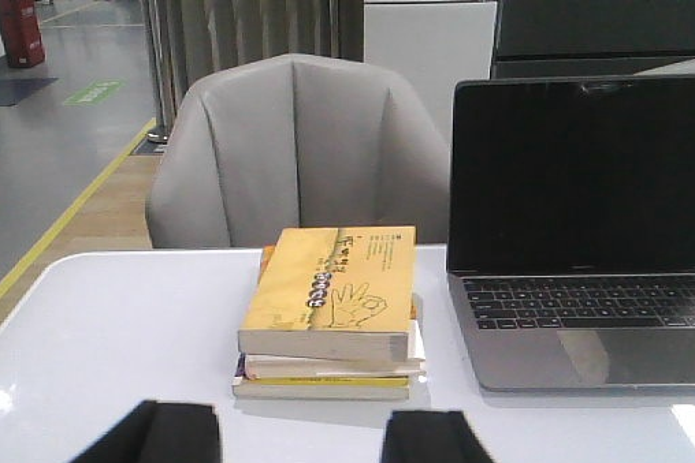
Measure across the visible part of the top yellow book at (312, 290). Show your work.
True span ≈ 14.4 cm
Endpoints: (258, 288), (411, 294)
Span in the image = sqrt((411 - 258)^2 + (294 - 288)^2) = 153 px
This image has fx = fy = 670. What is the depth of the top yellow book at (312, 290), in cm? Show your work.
Distance from the camera = focal length * true span / span in the image = 670 * 14.4 / 153 = 63.1 cm
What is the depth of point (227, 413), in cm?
57.8
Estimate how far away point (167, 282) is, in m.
0.783
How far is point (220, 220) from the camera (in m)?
1.085
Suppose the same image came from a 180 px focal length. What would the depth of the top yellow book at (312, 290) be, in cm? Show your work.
Distance from the camera = focal length * true span / span in the image = 180 * 14.4 / 153 = 16.9 cm
